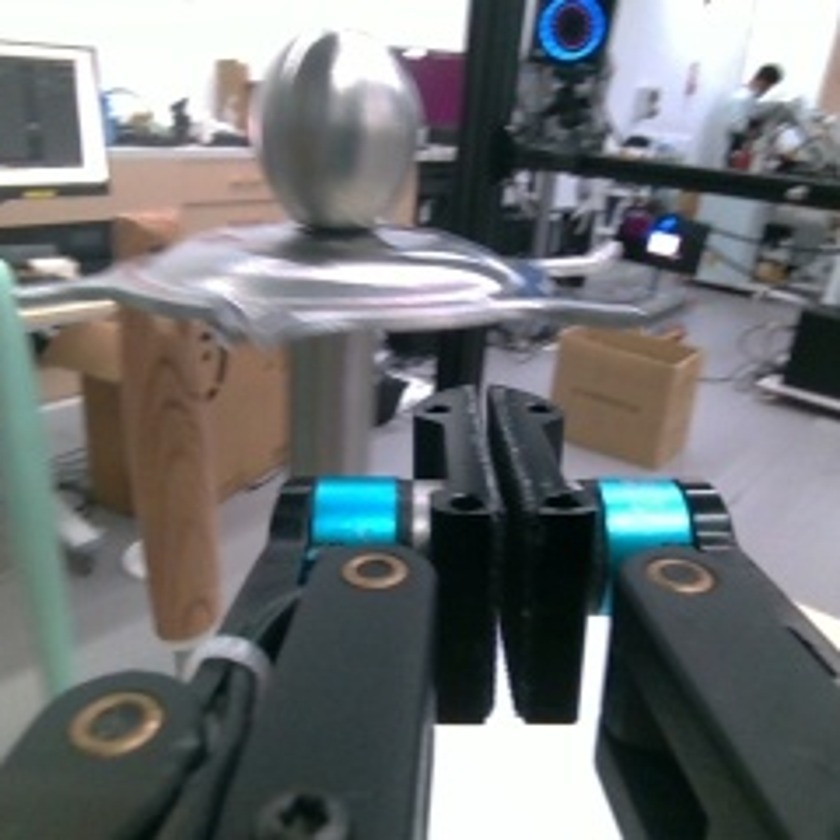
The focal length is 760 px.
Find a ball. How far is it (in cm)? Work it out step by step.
Position in the image: (337, 106)
Opposite edges: (250, 131), (418, 131)
Span in pixels = 418 - 250 = 168 px
Physical span ≈ 3.1 cm
Distance from the camera = focal length * physical span / span in pixels = 760 * 3.1 / 168 = 14.0 cm
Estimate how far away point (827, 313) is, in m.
2.925
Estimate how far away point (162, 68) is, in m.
3.048
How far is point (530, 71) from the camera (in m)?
1.340
